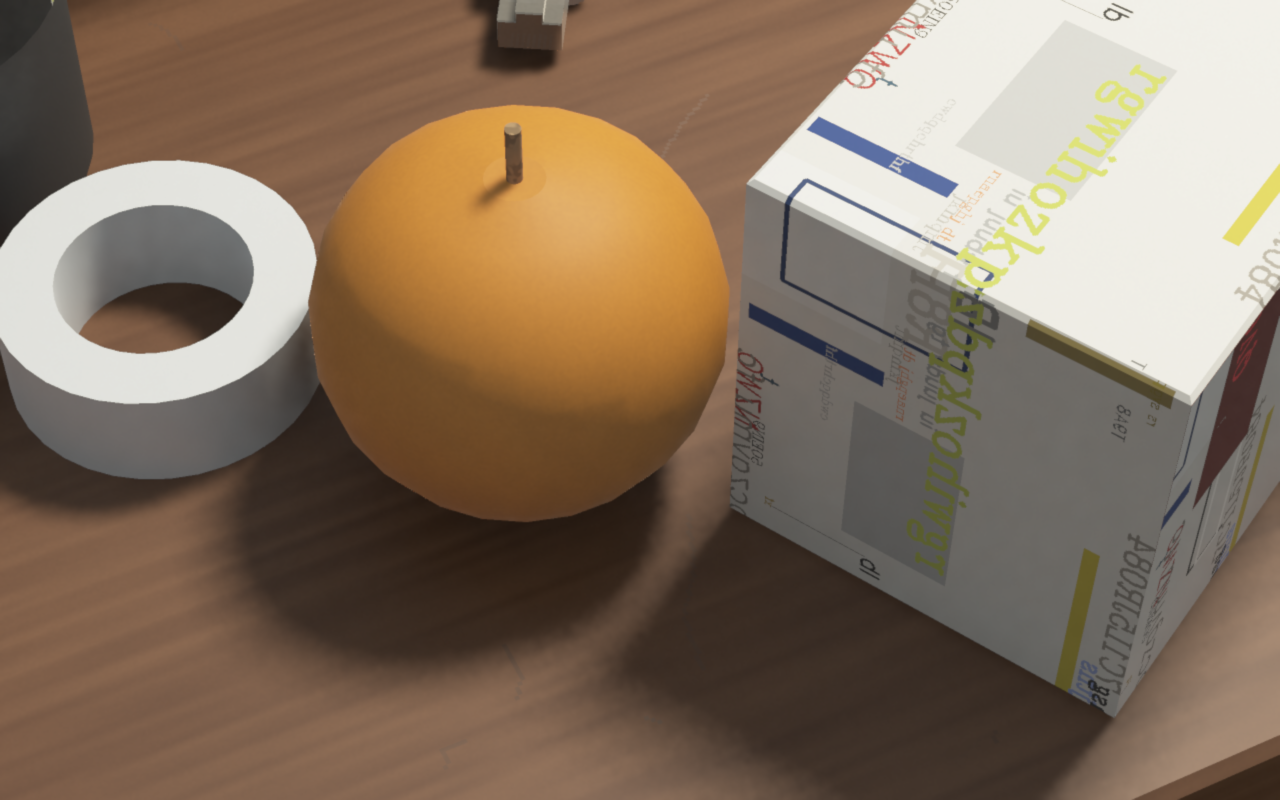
Pick the nearer of point (758, 319) and point (776, 128). Return JSON.
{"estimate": "point (758, 319)"}
I'd like to know how much farther point (734, 303) is than point (1204, 339) from where the camera is. I need it in mm. No need to be exact. Return JSON.
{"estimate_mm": 103}
What's the distance to point (1185, 276) from the camera position (mm)? No need to be exact. Return JSON.
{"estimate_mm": 380}
Tell me the distance from the camera to point (1142, 438). I need it in mm. No need to be exact. Return JSON.
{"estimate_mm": 377}
Please tell me the depth of point (1034, 519) as seen from the camera. I need it in mm. No need to be exact. Return JSON.
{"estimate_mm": 403}
